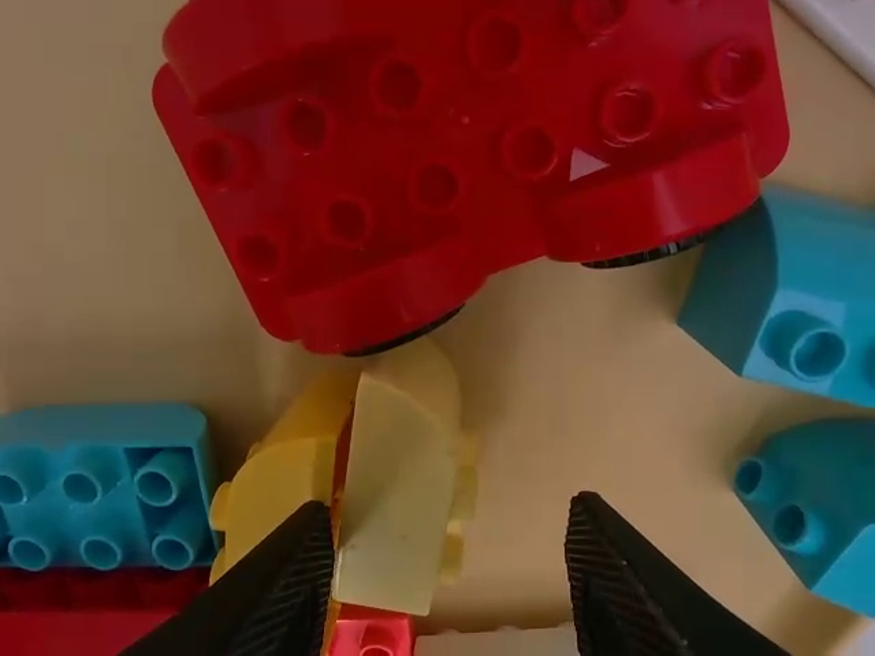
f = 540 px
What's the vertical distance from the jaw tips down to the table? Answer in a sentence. The tips are 3.6 cm up.
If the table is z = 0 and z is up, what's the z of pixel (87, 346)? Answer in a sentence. It's 0.0 cm up.
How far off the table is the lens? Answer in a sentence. It's 11.4 cm up.
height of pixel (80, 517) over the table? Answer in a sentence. Its height is 2.2 cm.
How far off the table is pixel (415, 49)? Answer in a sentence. It's 2.5 cm up.
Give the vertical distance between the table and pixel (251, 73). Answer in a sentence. Its height is 2.9 cm.
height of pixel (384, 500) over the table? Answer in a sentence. It's 3.3 cm up.
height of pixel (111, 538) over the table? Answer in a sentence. Its height is 2.4 cm.
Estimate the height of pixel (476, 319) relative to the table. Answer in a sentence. Its height is 0.0 cm.
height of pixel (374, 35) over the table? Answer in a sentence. It's 2.8 cm up.
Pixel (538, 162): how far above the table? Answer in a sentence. Its height is 2.4 cm.
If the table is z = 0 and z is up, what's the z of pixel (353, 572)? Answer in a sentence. It's 3.5 cm up.
